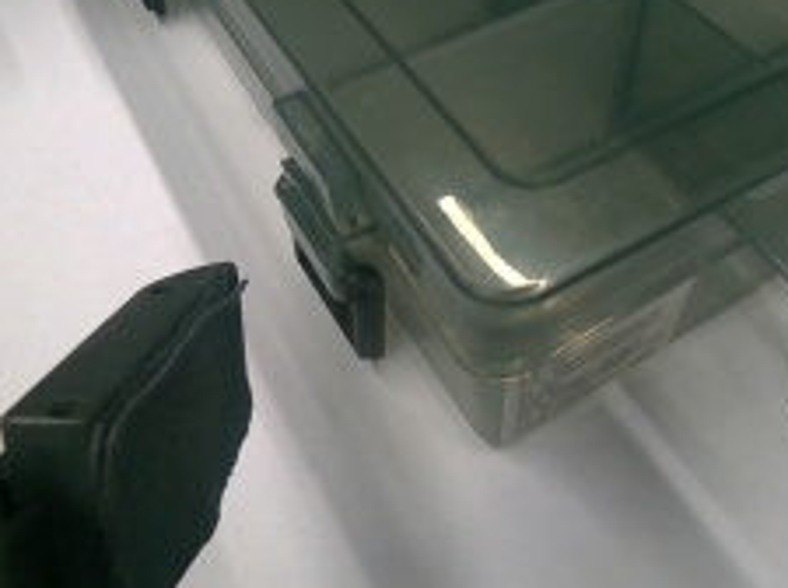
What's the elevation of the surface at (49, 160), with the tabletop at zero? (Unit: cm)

Approximately 0.0cm

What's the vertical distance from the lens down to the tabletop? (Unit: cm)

Approximately 12.2cm

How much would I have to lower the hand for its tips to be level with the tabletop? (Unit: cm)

Approximately 2.5cm

